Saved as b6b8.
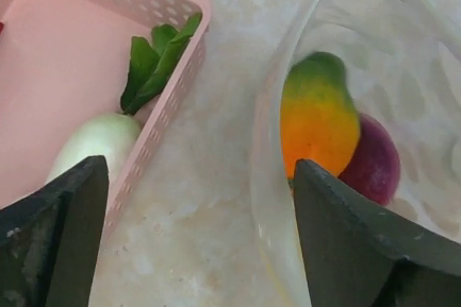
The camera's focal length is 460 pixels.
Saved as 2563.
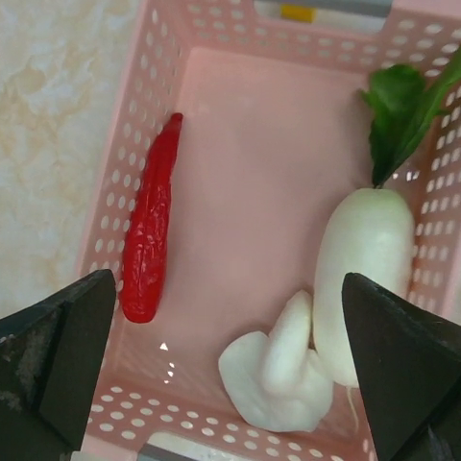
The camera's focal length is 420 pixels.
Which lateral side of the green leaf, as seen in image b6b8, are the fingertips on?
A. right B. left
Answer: A. right
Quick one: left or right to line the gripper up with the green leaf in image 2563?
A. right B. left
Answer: A. right
